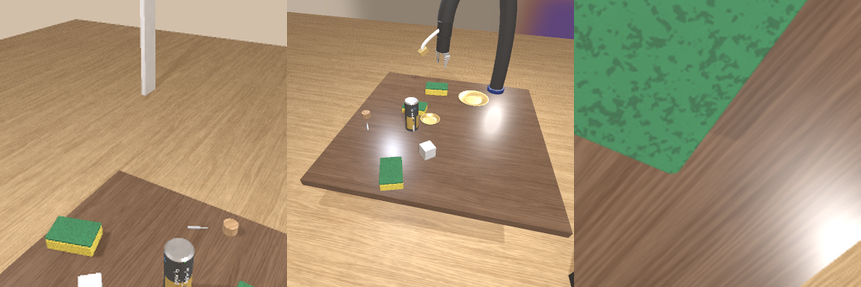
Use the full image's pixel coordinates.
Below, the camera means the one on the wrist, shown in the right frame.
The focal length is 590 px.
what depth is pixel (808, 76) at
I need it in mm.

About 254 millimetres

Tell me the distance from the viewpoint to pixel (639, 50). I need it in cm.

About 19.3 centimetres

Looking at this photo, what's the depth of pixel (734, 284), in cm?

About 32.6 centimetres

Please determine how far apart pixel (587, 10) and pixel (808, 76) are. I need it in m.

About 0.107 metres

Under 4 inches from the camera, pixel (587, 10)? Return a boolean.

False

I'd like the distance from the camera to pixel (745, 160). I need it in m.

About 0.277 metres

